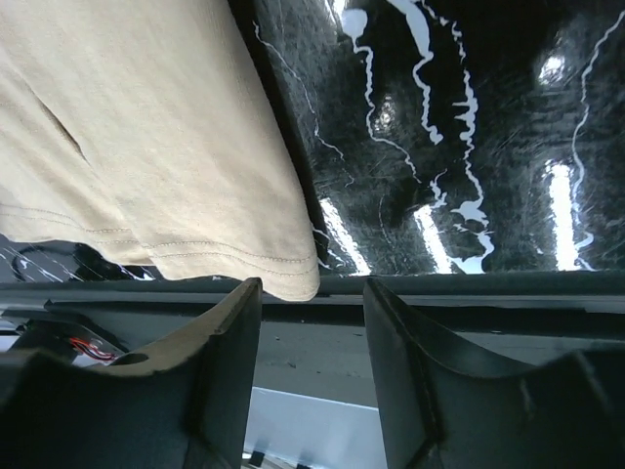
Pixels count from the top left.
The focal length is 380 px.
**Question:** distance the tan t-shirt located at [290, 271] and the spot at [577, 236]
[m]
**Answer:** 0.11 m.

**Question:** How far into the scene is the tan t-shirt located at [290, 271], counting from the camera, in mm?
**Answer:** 172 mm.

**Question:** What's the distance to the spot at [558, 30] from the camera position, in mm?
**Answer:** 82 mm.

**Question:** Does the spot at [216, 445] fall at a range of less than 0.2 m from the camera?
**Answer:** Yes.

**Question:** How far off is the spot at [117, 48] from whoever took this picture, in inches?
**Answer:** 5 in.

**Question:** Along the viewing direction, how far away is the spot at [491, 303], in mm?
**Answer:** 172 mm.

